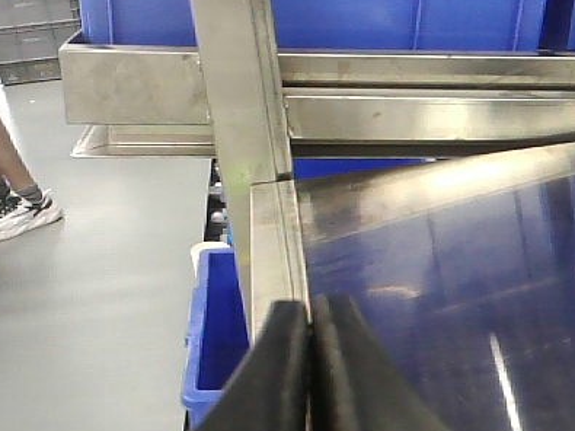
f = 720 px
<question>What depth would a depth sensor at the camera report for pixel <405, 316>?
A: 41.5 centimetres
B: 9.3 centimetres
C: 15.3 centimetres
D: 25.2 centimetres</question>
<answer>A</answer>
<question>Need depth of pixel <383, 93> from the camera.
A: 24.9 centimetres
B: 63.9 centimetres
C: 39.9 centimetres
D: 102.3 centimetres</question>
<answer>B</answer>
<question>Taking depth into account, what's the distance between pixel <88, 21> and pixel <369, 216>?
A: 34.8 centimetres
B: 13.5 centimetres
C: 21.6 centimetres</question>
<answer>A</answer>
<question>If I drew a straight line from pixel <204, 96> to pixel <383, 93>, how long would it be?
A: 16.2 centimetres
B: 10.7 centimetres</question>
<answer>A</answer>
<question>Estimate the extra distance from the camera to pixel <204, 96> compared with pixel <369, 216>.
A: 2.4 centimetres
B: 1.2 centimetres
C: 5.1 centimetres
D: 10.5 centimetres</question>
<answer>D</answer>
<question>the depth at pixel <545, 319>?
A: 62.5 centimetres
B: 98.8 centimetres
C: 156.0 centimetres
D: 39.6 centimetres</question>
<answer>D</answer>
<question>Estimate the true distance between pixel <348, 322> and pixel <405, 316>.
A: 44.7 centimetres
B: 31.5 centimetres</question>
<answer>B</answer>
